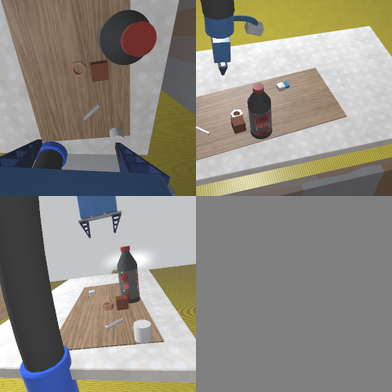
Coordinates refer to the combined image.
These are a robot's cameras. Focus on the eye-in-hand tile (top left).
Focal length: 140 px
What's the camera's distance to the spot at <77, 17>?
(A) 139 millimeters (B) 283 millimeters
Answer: (B) 283 millimeters
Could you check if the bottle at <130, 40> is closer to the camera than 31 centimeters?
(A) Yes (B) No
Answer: (A) Yes
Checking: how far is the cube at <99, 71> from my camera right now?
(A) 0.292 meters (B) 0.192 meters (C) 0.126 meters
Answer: (A) 0.292 meters
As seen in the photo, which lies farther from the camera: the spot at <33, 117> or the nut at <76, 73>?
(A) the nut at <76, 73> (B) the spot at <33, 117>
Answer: (B) the spot at <33, 117>
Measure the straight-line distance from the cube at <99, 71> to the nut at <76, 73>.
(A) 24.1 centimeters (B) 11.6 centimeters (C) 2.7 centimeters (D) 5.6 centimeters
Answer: (D) 5.6 centimeters
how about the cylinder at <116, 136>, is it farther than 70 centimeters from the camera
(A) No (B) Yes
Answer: (A) No
